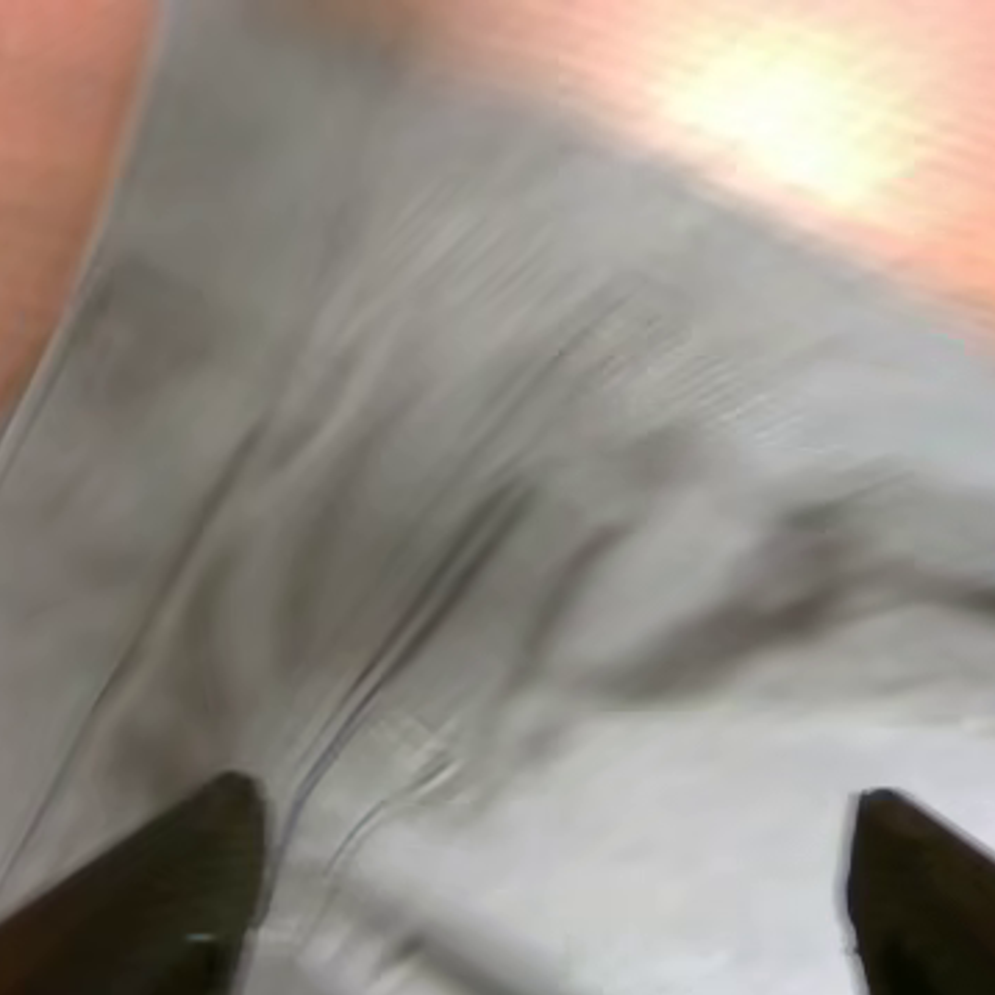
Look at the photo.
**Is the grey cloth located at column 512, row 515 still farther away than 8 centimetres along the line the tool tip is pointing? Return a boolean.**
True

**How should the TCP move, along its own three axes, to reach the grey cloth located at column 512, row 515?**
Left by 1.2 centimetres, then down by 3.0 centimetres, then forward by 13.1 centimetres

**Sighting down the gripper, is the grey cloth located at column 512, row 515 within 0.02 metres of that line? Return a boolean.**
False

